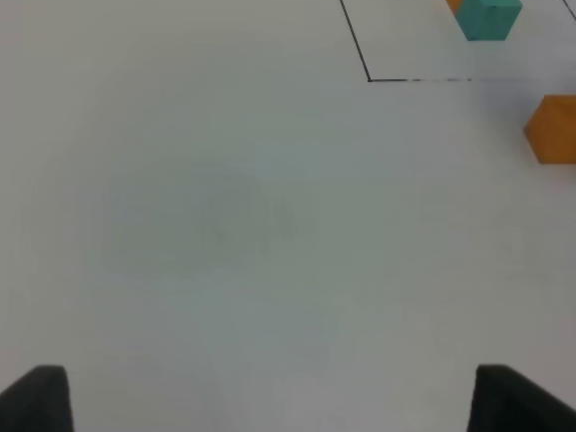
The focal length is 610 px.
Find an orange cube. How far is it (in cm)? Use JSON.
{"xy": [551, 129], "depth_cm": 48.0}
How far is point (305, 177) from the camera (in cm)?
45.7
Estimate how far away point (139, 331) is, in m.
0.374
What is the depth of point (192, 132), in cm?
46.9
